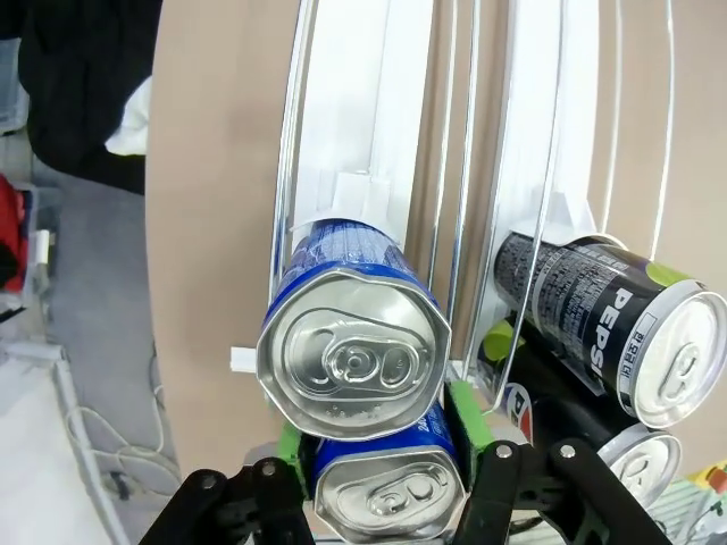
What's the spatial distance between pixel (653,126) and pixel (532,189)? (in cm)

~12.1 cm

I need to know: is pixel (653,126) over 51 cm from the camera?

No

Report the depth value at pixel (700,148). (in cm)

~23.9 cm

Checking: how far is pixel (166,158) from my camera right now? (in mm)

~214 mm

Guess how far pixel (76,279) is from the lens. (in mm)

~1113 mm

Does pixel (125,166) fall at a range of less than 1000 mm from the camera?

Yes

